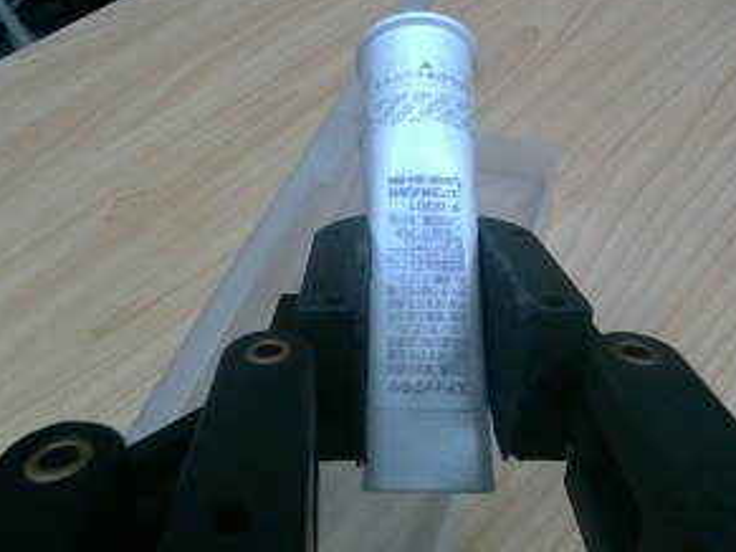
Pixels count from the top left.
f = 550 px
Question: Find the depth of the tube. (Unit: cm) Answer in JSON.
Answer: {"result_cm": 9.8}

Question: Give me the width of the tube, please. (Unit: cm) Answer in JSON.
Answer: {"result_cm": 1.9}

